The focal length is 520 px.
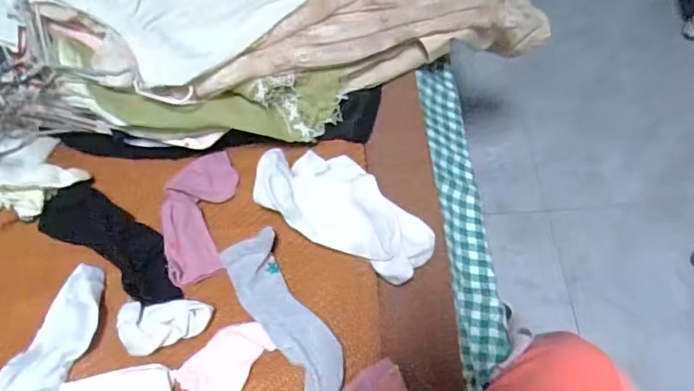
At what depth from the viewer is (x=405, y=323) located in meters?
0.532

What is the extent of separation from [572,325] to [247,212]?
0.777 metres

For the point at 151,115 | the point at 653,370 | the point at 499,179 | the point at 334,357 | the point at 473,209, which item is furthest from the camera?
the point at 499,179

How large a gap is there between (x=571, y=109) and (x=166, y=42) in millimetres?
1146

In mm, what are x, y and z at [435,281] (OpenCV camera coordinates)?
(93, 91, 544)

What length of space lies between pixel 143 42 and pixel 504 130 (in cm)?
105.6

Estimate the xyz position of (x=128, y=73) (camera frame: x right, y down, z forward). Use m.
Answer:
(-0.232, -0.130, 0.548)

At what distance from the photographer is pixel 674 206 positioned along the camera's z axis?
46.05 inches

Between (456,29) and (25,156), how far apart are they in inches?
22.24

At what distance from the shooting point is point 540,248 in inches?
45.33

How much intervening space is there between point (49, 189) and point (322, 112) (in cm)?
32.9

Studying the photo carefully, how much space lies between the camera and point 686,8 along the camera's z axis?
1.400 m

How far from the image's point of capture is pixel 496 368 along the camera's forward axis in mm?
548

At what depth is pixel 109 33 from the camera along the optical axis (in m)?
0.573

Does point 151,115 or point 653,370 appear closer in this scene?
point 151,115

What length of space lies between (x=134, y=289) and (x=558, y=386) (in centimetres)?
41.9

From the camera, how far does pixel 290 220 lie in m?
0.556

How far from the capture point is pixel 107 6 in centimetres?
57.2

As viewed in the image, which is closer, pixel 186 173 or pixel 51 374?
pixel 51 374

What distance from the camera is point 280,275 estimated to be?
0.552 m

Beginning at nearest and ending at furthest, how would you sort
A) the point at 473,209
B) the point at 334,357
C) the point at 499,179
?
the point at 334,357 → the point at 473,209 → the point at 499,179

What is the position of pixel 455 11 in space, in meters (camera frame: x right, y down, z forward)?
(0.140, -0.237, 0.667)

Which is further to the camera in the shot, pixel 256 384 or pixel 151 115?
pixel 151 115
